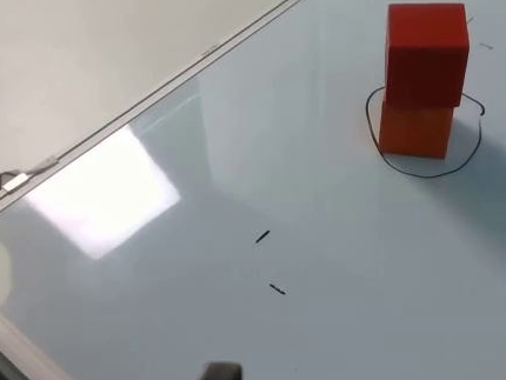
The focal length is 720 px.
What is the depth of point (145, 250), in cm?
49.0
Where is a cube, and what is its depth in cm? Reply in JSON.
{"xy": [428, 37], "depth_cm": 45.3}
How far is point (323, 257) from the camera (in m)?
0.475
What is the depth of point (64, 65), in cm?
64.6
